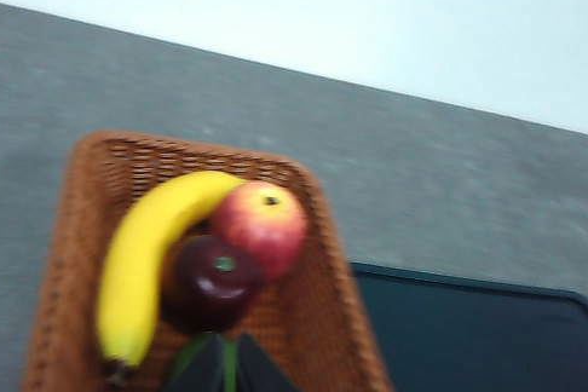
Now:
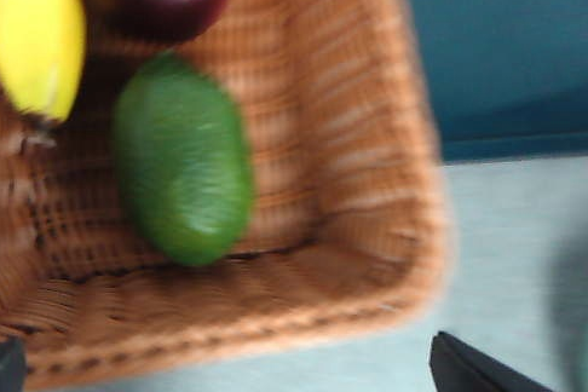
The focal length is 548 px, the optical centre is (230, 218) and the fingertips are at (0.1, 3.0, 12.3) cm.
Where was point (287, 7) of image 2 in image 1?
[287, 327]
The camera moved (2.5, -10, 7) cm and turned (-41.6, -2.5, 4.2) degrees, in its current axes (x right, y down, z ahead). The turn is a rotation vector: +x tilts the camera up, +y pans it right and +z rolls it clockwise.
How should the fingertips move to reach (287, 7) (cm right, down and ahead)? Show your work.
Same point in image 1: (287, 327)
Lens distortion: small
Without the rotation = (287, 327) rotated by (41.6, 2.5, -4.2) degrees = (314, -110)
Parallax in y = -110 - 7 = -117 px
Pixels from centre = -110 - 218 = -328 px
Depth = (focal length * move down - pixels from centre * move ahead) / parallax = (548 * (-10) - (-328) * 7) / (-117) = (-5480 - (-2296)) / (-117) = -3184 / (-117) = 27.2 cm
Right of the camera = (x - centre x) * depth / focal length = (287 - 230) * 27.2 / 548 = 2.8 cm
Down from the camera = (y - centre y) * depth / focal length = (7 - 218) * 27.2 / 548 = -10.5 cm
From the fingertips = (right, down, depth) - fingertips = (2.8, -10.5, 27.2) - (0.1, 3.0, 12.3) = (2.7, -13.5, 14.9) cm
Is that point where the fingertips would close? no
